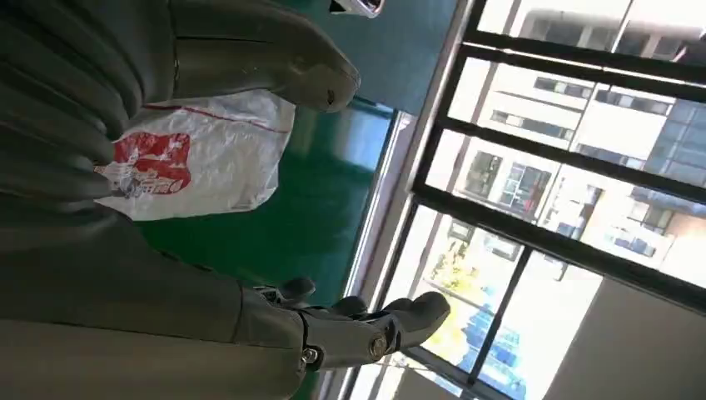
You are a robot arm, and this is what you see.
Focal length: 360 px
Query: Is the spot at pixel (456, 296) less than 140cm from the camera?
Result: No
